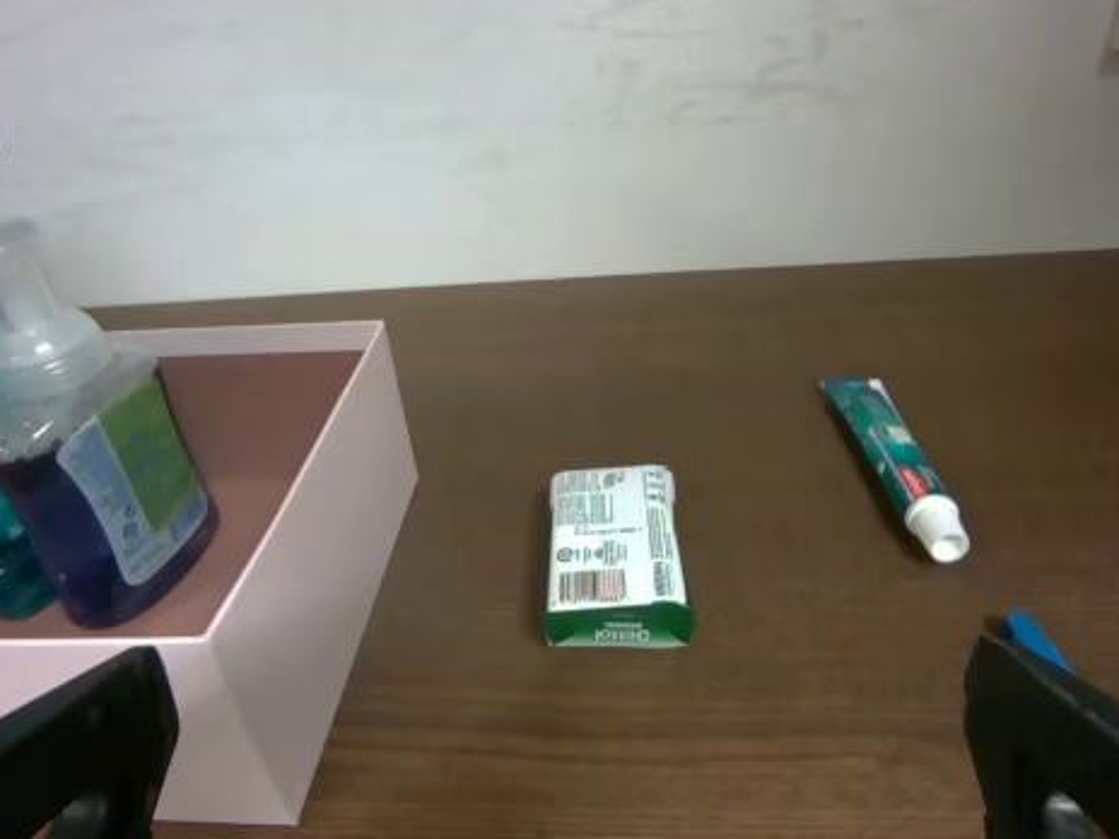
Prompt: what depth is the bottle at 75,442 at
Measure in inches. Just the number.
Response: 11.9

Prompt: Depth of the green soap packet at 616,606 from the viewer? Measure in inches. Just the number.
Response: 11.4

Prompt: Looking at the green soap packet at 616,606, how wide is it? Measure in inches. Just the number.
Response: 2.0

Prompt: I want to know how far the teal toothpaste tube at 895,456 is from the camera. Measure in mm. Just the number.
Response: 364

